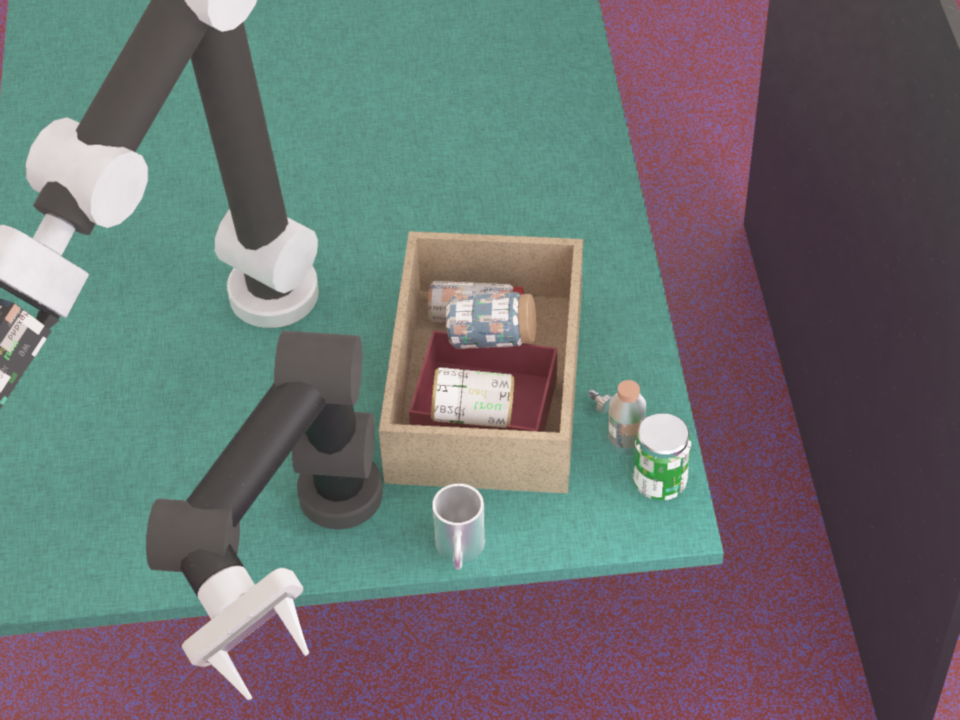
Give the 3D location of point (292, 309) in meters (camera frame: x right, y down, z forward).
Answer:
(-0.283, -0.076, 2.903)

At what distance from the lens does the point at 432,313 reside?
9.448 feet

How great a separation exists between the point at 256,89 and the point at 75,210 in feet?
1.07

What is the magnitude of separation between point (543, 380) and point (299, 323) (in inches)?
15.30

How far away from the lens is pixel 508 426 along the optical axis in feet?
8.85

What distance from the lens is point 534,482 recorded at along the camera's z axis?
269.6 cm

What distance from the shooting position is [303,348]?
2425 mm

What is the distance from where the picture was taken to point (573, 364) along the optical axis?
8.873 ft

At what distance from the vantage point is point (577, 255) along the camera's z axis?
2.84 metres

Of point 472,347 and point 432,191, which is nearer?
point 472,347

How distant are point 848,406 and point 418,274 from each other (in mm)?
856

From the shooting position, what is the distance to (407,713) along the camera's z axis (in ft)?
11.02

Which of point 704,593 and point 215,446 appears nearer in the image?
point 215,446

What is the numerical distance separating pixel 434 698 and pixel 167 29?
142.4cm

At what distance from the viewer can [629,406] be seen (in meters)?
2.68

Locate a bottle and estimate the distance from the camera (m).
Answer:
(625, 417), 2.687 m

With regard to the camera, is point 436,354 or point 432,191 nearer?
point 436,354

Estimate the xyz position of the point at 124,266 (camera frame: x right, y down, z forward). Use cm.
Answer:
(-55.6, -14.6, 301.3)
